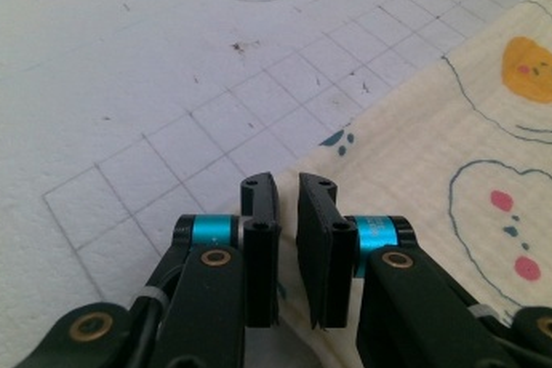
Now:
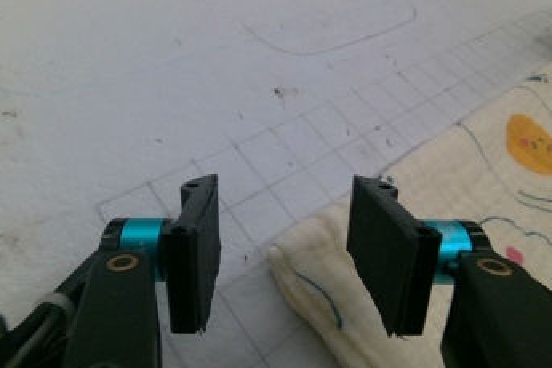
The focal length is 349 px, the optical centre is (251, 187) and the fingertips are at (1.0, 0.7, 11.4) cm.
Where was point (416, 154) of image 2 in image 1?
[385, 103]
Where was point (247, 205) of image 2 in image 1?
[202, 176]
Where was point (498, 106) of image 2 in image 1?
[495, 30]
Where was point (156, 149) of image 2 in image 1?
[103, 128]
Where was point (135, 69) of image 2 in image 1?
[79, 44]
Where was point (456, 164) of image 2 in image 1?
[429, 110]
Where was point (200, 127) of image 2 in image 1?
[151, 98]
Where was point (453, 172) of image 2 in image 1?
[424, 120]
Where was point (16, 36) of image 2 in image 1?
out of view
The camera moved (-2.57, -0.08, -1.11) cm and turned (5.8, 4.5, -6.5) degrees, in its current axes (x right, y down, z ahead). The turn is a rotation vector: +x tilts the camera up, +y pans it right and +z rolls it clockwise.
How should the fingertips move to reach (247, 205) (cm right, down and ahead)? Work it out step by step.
Match in image 1: (202, 176)
Lens distortion: small
Corrected for the turn = (202, 176) rotated by (-5.8, -4.5, 6.5) degrees = (173, 204)
Shift in x = 173 − 247 = -74 px
Pixels from centre = 173 − 251 = -78 px
Depth = (focal length × move right − pixels from centre × move ahead) ÷ shift = (349 × (-2.57) − (-78) × (-1.11)) ÷ (-74) = (-896.93 − 86.58) ÷ (-74) = -983.51 ÷ (-74) = 13.3 cm
Right of the camera = (x − centre x) × depth ÷ focal length = (247 − 251) × 13.3 ÷ 349 = -0.2 cm
Down from the camera = (y − centre y) × depth ÷ focal length = (205 − 187) × 13.3 ÷ 349 = 0.7 cm
Offset = (right, down, depth) − fingertips = (-0.2, 0.7, 13.3) − (1.0, 0.7, 11.4) = (-1.2, 0.0, 1.9) cm
Between the fingers? no
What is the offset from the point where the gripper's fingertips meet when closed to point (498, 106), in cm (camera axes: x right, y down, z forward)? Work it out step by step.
Match in image 1: (495, 30)
Lens distortion: small
Corrected for the turn = (495, 30) rotated by (-5.8, -4.5, 6.5) degrees = (462, 102)
Shift in x = 462 − 498 = -36 px
Pixels from centre = 462 − 251 = 211 px
Depth = (focal length × move right − pixels from centre × move ahead) ÷ shift = (349 × (-2.57) − 211 × (-1.11)) ÷ (-36) = (-896.93 − (-234.21)) ÷ (-36) = -662.72 ÷ (-36) = 18.4 cm
Right of the camera ≈ 13.2 cm
Down from the camera ≈ -4.3 cm
Offset = (right, down, depth) − fingertips = (13.2, -4.3, 18.4) − (1.0, 0.7, 11.4) = (12.2, -5.0, 7.0) cm
Between the fingers? no
